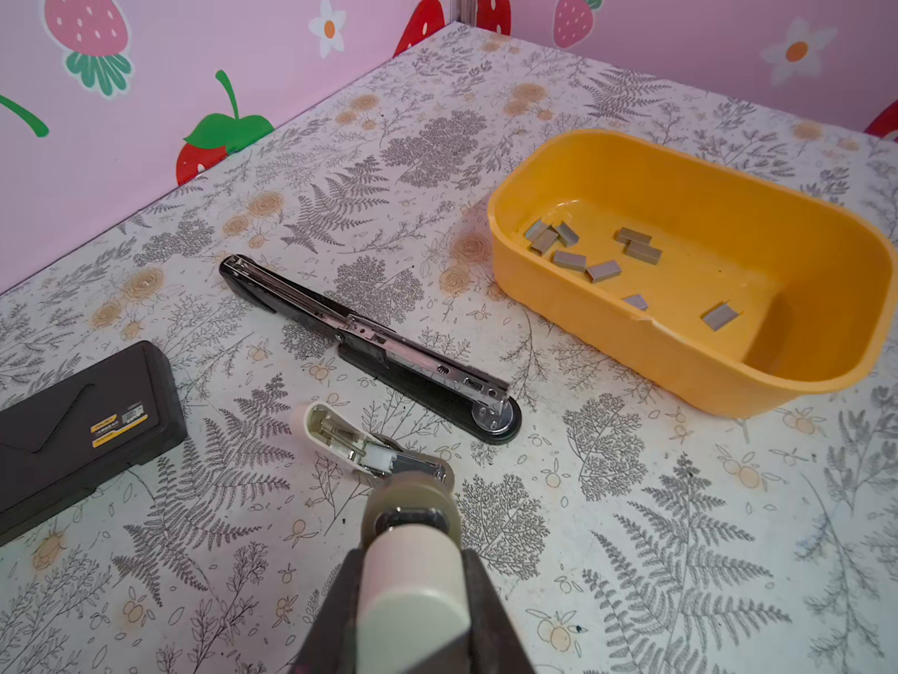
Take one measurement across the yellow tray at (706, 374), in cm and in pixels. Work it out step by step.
Physical size: about 16.8 cm
Opposite edges: (649, 380), (724, 166)
Size in pixels = sqrt((724 - 649)^2 + (380 - 166)^2) = 227 px
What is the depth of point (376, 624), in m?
0.069
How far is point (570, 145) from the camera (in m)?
0.336
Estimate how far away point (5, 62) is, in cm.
34.1
